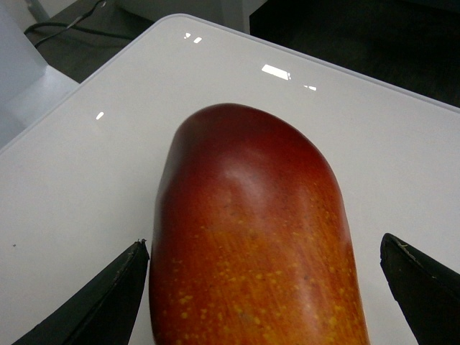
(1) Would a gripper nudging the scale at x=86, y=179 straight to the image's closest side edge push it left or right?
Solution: left
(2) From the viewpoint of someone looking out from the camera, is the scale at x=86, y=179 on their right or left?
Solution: left
